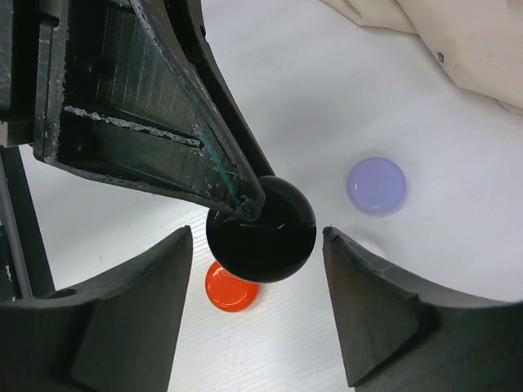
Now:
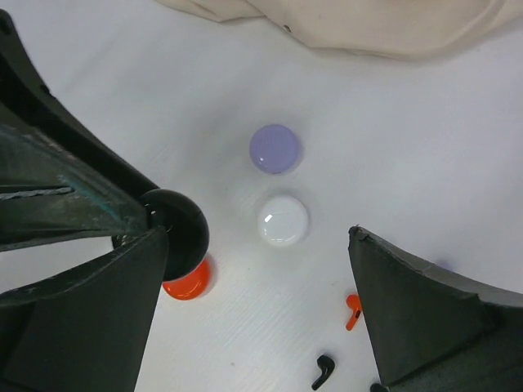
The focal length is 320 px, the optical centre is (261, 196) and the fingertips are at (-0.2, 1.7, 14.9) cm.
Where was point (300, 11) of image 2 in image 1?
[466, 43]
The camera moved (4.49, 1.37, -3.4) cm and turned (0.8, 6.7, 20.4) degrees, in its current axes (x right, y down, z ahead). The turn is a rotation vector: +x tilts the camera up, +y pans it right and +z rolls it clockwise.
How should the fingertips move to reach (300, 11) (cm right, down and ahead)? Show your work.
Same point in image 1: (466, 43)
Lens distortion: small
Corrected for the turn = (466, 43) rotated by (-0.8, -6.7, -20.4) degrees = (357, 5)
Parallax in x = 357 - 300 = 57 px
Pixels from centre = 357 - 261 = 96 px
Depth = (focal length * move right - pixels from centre * move ahead) / parallax = (320 * 4.49 - 96 * (-3.4)) / 57 = (1436.8 - (-326.4)) / 57 = 1763.2 / 57 = 30.9 cm
Right of the camera ~ 3.8 cm
Down from the camera ~ -18.1 cm
Offset = (right, down, depth) - fingertips = (3.8, -18.1, 30.9) - (-0.2, 1.7, 14.9) = (4.0, -19.8, 16.0) cm
Between the fingers? no
